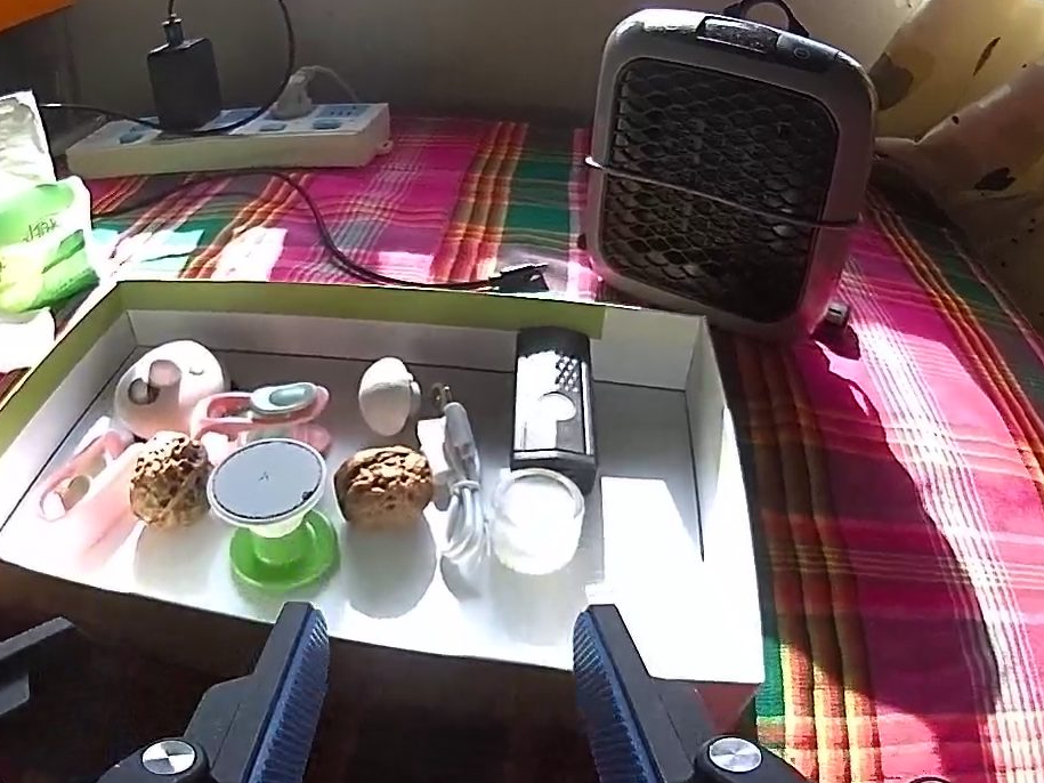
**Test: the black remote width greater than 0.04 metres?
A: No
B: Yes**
A

